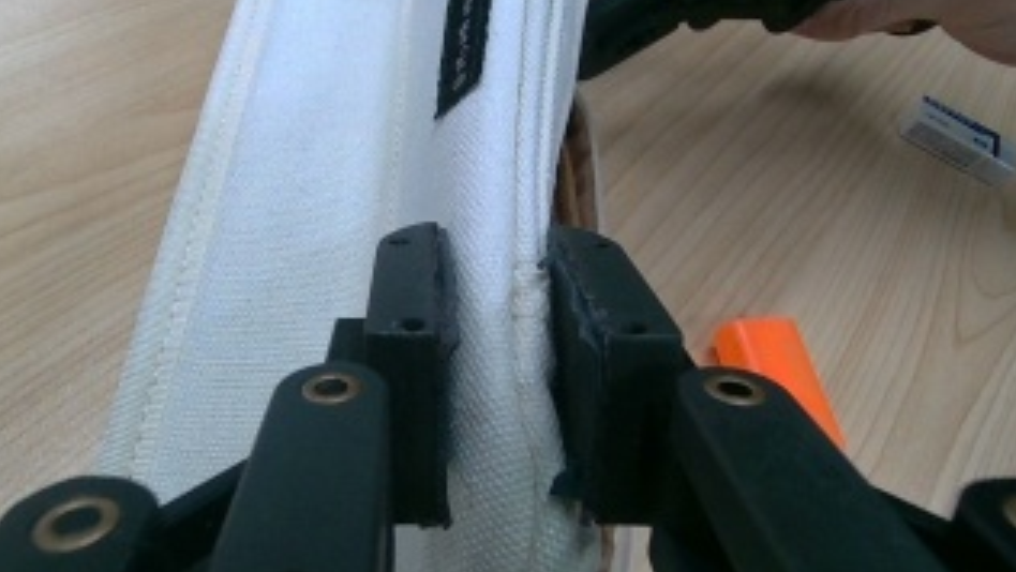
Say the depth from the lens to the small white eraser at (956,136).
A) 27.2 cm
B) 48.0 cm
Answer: A
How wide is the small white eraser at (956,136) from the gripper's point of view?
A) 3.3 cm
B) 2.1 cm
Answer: B
